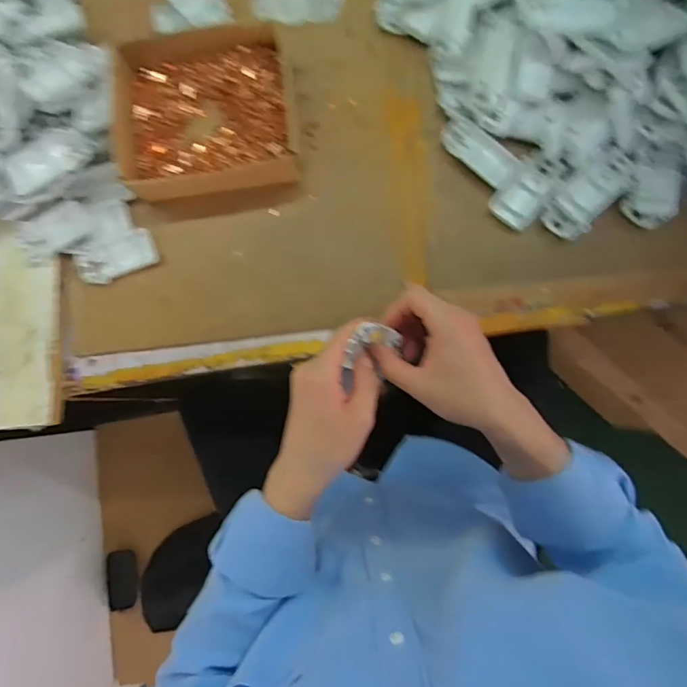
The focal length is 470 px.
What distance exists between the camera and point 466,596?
35.0cm

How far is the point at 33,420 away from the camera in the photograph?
1.777ft

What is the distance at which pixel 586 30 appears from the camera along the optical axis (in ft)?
1.596

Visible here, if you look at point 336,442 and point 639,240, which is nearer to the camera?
point 336,442

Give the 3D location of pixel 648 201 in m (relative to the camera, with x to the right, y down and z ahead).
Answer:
(0.340, -0.159, 0.543)

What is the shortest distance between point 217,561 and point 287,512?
0.244 ft

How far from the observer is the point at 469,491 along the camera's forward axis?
1.888ft

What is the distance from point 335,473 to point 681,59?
54.1 centimetres

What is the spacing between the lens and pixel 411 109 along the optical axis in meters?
0.579

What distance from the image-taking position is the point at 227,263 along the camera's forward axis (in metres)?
0.576

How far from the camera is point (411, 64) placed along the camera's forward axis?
0.580 meters

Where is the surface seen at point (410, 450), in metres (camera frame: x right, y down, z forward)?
(0.095, 0.156, 0.697)

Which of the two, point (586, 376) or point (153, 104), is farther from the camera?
point (586, 376)

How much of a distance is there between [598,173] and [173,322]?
52.6 centimetres

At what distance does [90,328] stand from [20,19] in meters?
0.404

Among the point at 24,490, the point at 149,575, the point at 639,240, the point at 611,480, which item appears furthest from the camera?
the point at 149,575

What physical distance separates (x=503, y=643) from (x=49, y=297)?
591 mm

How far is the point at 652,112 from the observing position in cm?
50.4

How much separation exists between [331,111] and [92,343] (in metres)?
0.414

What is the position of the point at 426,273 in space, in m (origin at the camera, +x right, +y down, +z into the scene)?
(0.096, -0.083, 0.564)

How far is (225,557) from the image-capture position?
0.382 meters

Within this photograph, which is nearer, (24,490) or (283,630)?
(283,630)

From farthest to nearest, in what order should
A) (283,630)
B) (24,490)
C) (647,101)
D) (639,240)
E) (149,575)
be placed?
(149,575) > (24,490) > (639,240) > (647,101) > (283,630)
